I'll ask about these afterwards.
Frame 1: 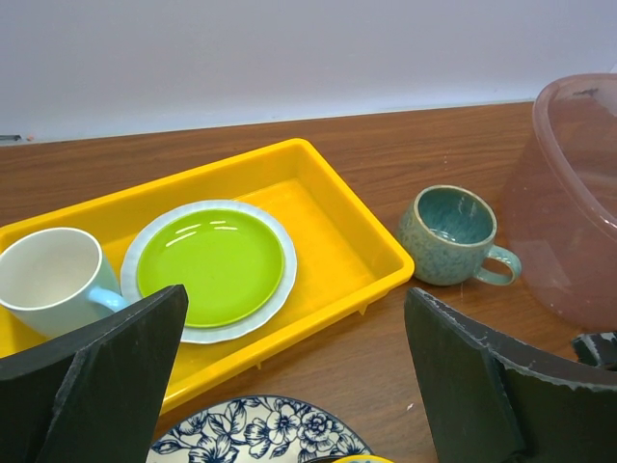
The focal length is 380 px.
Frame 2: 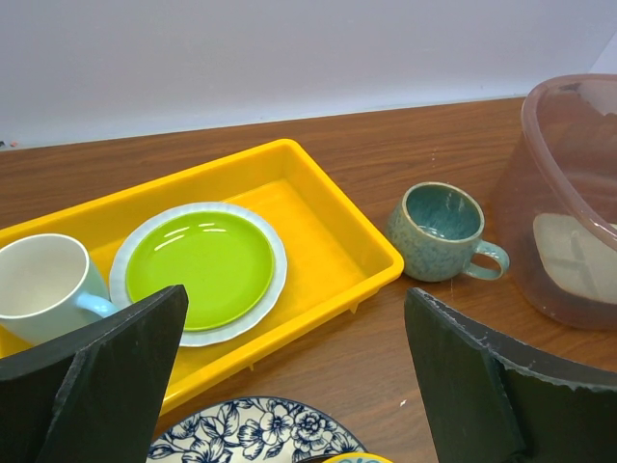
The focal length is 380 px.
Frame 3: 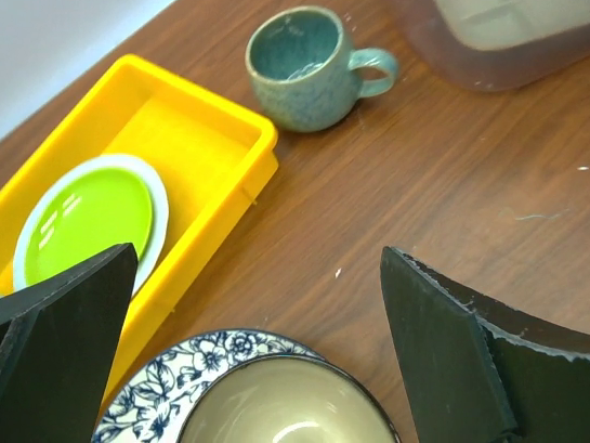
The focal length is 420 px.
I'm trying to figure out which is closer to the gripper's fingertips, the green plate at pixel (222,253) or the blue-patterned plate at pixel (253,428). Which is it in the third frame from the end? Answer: blue-patterned plate
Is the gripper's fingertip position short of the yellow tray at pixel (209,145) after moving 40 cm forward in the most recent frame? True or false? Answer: false
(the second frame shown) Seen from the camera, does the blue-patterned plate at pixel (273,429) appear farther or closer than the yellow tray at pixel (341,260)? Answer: closer
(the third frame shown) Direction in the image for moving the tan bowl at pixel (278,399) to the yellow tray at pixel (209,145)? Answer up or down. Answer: up
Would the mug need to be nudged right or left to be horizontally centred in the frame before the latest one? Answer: left
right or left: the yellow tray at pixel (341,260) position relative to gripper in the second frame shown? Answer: right
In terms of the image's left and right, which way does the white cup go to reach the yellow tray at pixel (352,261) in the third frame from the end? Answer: right
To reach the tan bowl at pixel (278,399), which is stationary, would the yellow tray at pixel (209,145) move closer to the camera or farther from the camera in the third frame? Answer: closer
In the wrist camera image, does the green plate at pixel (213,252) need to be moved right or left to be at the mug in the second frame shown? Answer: right
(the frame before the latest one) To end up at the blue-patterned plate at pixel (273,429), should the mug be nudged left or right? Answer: left
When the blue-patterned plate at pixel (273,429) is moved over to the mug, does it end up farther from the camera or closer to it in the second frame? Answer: farther
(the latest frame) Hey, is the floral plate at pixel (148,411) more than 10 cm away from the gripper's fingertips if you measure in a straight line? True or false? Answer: true
